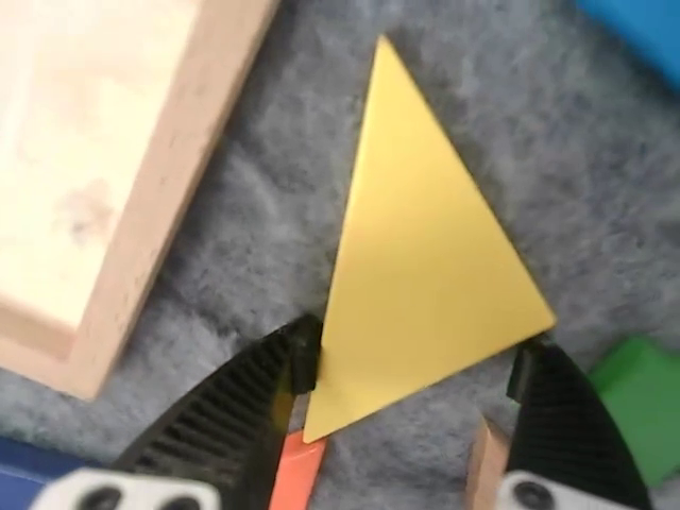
- viewer distance to the yellow triangle near (426, 277): 21.2 cm
- estimated 3D distance, the yellow triangle near (426, 277) to the spot at (455, 302): 1.7 cm
- depth gap the spot at (346, 404) vs the spot at (473, 170): 3.4 cm
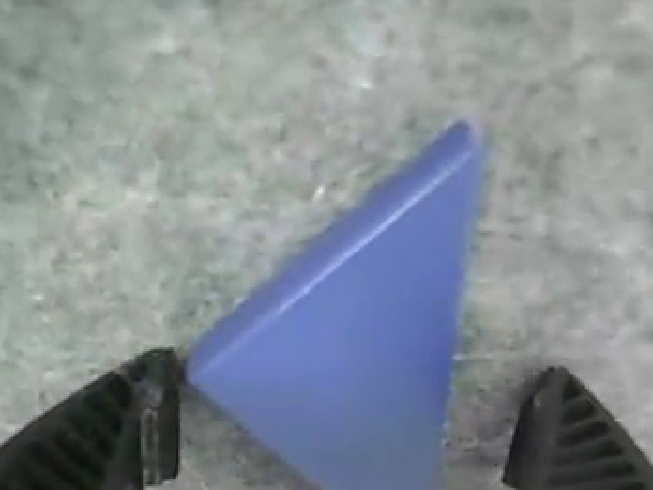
- viewer distance to the blue-violet triangle near (361, 342): 12.3 cm
- estimated 3D distance, the spot at (496, 331) to the blue-violet triangle near (361, 342): 2.0 cm
